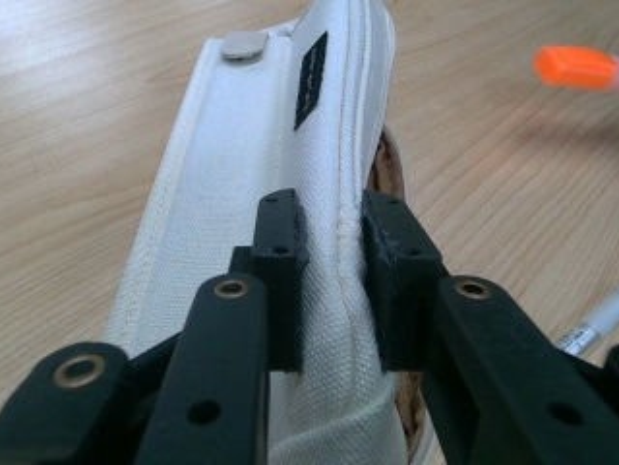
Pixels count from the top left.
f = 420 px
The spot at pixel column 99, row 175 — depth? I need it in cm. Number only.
20.9

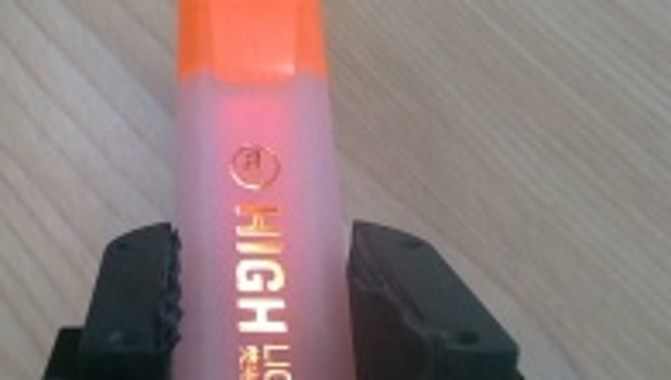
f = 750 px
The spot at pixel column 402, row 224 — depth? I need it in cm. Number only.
16.3

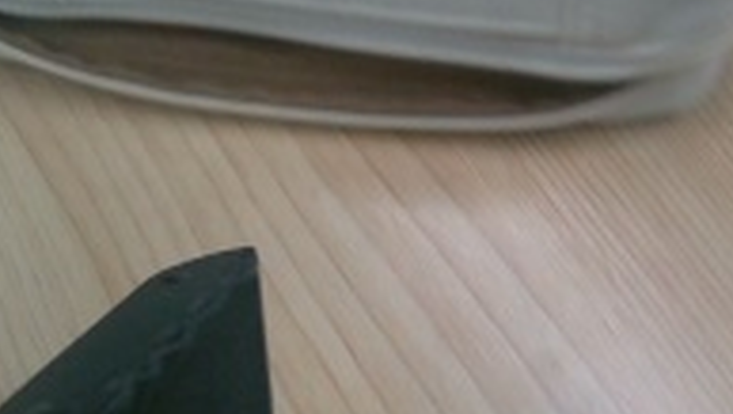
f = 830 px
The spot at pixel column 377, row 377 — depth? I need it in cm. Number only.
17.2

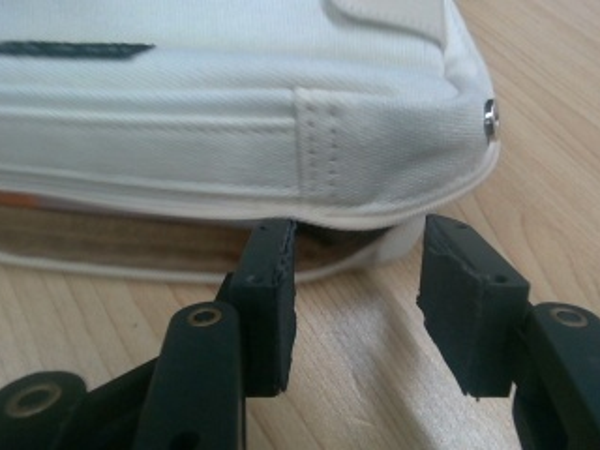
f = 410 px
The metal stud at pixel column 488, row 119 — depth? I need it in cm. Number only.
9.6

